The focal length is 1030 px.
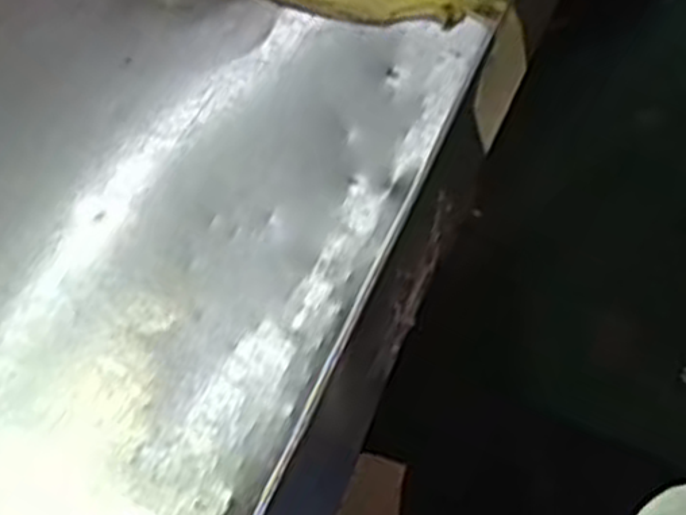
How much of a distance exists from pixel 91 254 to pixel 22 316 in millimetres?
30

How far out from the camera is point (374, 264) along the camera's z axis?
0.35m

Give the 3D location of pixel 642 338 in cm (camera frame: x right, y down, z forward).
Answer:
(29.6, 8.0, 100.4)

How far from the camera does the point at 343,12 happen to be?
1.255 ft

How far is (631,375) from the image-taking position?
3.307ft

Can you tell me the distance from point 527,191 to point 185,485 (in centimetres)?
73.8

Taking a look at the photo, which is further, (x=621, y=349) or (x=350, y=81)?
(x=621, y=349)

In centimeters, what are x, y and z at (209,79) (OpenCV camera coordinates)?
(-4.8, -6.5, 37.9)

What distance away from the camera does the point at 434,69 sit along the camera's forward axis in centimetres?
36.8

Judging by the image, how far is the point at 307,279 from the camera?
0.35m

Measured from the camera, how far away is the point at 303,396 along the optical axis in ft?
1.10

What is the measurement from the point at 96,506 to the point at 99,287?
0.07 meters

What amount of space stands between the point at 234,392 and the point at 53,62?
14.4 cm

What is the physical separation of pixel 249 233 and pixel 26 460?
0.333 feet

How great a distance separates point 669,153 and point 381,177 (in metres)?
0.89

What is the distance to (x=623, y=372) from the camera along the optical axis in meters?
1.01

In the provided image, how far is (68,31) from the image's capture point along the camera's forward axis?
0.39 meters

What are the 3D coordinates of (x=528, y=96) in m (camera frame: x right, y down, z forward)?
(0.211, -0.183, 1.153)

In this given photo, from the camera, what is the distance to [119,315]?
0.36 metres
